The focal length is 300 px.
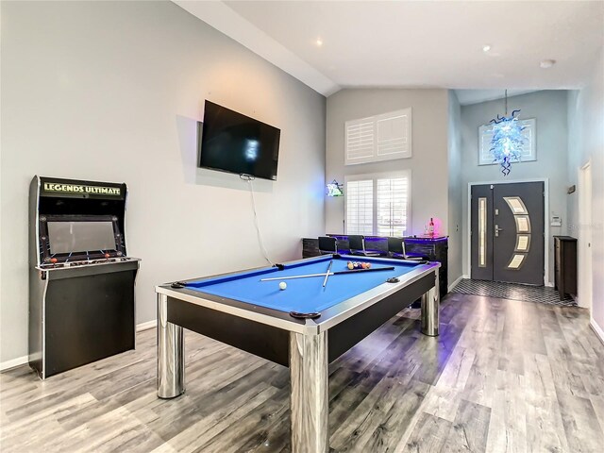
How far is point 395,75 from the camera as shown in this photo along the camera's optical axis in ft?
15.7

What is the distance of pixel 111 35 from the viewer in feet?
10.2

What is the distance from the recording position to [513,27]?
287 centimetres

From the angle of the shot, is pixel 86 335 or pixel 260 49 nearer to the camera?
pixel 86 335

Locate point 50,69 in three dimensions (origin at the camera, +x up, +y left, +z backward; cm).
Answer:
(142, 227, -271)

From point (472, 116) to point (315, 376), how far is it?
271 inches

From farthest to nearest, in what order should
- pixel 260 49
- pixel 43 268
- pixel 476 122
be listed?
pixel 476 122 > pixel 260 49 > pixel 43 268

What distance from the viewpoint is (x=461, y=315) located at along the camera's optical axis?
391 centimetres

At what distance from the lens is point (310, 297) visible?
184cm

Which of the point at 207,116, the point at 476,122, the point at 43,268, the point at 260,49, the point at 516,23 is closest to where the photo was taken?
the point at 43,268

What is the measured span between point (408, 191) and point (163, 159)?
407 centimetres

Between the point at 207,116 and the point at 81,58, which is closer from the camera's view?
the point at 81,58

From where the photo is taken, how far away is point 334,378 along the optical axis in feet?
7.63

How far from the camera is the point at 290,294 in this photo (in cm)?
191

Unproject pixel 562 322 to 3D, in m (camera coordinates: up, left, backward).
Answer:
(-1.15, -3.13, -3.61)

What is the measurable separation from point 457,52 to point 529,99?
11.1 ft

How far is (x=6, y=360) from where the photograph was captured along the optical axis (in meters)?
2.51

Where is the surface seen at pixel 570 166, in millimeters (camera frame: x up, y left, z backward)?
(1030, -4614, -5172)

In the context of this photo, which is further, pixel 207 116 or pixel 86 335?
pixel 207 116

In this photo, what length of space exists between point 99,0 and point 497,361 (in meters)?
5.07

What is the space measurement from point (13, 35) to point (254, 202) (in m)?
3.06

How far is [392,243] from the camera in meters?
4.63

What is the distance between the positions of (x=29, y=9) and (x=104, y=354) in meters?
3.06
